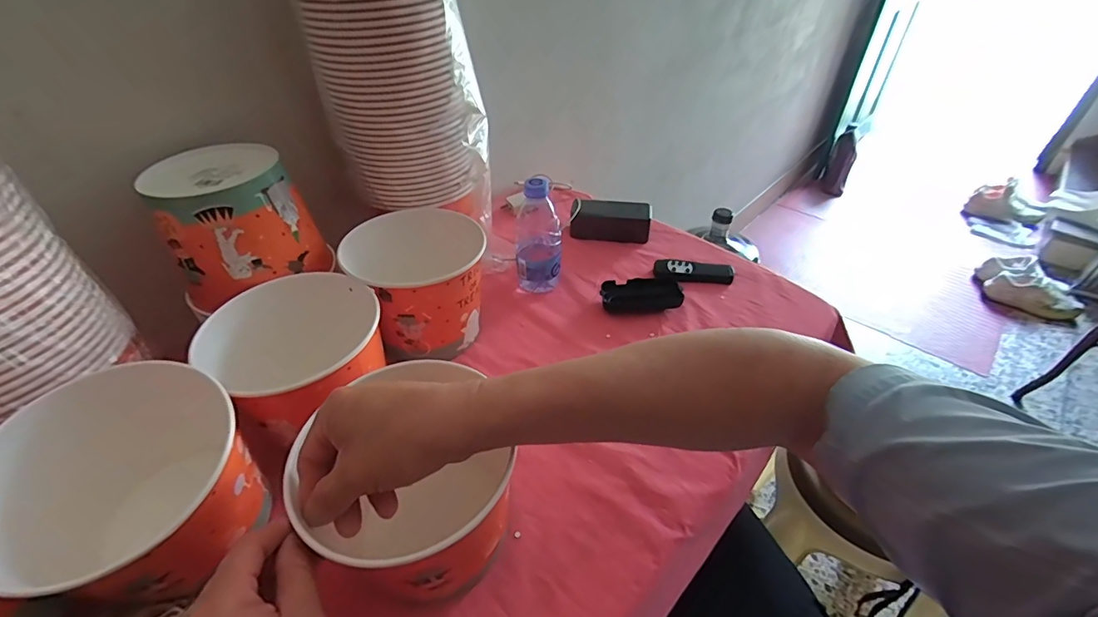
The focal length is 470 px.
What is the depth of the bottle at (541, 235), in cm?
65.4
